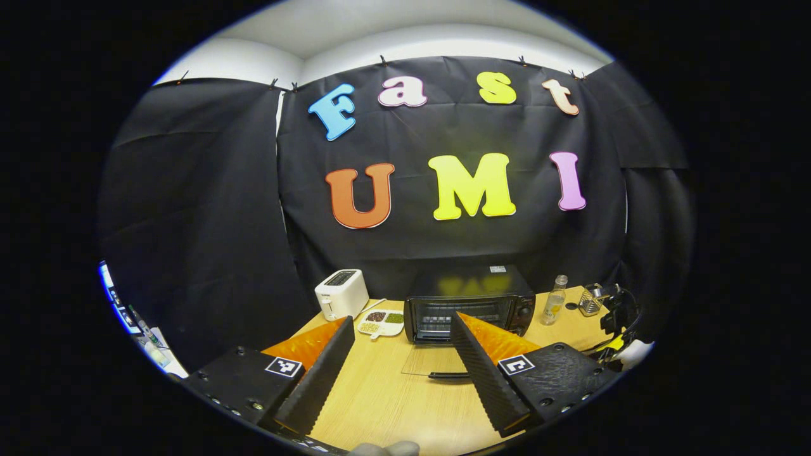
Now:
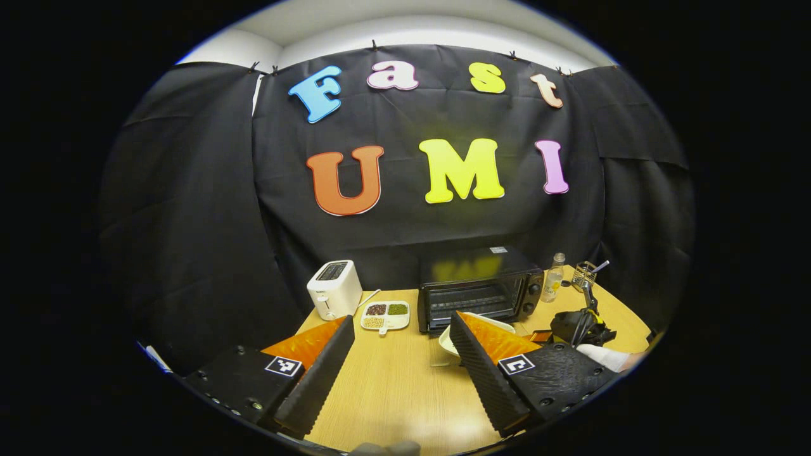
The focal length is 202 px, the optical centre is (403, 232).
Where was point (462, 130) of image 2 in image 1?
[472, 144]
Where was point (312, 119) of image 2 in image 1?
[330, 137]
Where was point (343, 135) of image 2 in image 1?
[357, 153]
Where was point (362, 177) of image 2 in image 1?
[374, 193]
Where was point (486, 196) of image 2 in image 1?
[496, 213]
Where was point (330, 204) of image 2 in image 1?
[345, 218]
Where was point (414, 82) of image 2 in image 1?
[423, 98]
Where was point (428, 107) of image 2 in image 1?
[437, 123]
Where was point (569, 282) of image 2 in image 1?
[576, 304]
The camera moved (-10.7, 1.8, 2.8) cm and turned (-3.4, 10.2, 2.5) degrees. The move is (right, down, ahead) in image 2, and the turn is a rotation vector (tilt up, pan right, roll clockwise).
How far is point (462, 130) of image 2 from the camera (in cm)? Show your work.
In image 1: (472, 144)
Lens distortion: too large to triangulate
Depth ≈ 68.7 cm
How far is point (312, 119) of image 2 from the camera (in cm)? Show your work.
In image 1: (330, 137)
Lens distortion: too large to triangulate
Depth ≈ 65.3 cm
